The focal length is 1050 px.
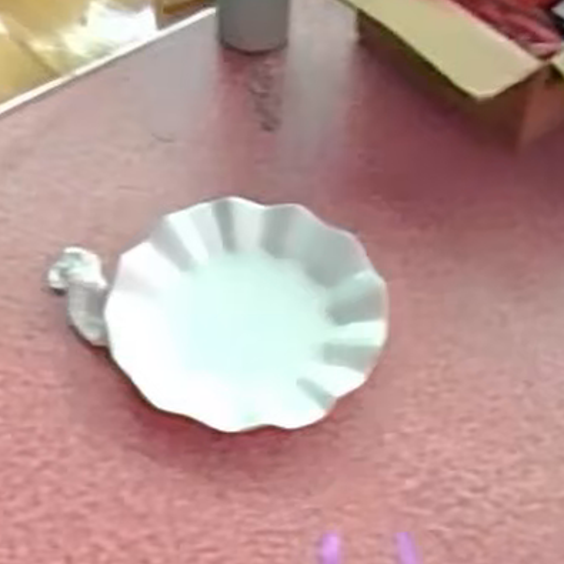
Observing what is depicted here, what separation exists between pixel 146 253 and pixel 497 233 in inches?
10.35

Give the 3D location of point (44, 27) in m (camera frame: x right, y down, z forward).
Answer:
(-0.218, -0.234, 0.971)

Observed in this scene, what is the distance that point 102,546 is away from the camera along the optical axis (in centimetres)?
64.3

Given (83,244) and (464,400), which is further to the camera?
(83,244)

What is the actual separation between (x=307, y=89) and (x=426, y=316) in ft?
0.846

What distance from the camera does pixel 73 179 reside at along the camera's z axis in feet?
2.671

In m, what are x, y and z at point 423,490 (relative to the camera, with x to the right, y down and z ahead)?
(0.090, 0.132, 0.668)

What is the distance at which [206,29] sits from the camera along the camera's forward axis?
0.923m

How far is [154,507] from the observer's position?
65.8 cm

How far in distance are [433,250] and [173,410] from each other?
0.233 m

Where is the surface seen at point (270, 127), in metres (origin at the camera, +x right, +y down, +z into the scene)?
(-0.009, -0.125, 0.842)

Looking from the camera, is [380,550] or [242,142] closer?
[380,550]

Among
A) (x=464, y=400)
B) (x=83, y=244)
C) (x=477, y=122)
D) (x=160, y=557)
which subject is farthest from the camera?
(x=477, y=122)

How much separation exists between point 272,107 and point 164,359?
0.856 ft

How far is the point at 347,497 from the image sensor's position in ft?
2.181

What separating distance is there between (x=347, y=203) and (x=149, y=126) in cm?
17.5

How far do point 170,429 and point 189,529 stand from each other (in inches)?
2.69

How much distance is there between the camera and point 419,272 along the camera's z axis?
77.1 centimetres

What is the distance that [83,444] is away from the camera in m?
0.683

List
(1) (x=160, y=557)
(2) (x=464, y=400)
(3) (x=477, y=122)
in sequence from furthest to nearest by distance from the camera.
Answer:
(3) (x=477, y=122) → (2) (x=464, y=400) → (1) (x=160, y=557)

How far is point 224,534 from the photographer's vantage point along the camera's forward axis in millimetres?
649

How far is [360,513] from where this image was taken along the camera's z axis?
0.660m

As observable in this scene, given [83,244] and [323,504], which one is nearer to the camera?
[323,504]
